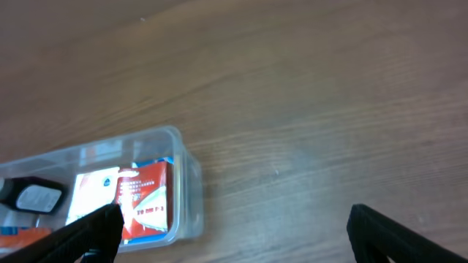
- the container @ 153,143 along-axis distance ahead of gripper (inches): 8.5
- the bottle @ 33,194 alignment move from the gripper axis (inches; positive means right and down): (-11.8, 6.5)
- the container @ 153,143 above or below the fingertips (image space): above
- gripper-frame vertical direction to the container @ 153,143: down
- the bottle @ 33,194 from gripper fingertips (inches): 15.8
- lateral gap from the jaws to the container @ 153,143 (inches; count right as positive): -4.3
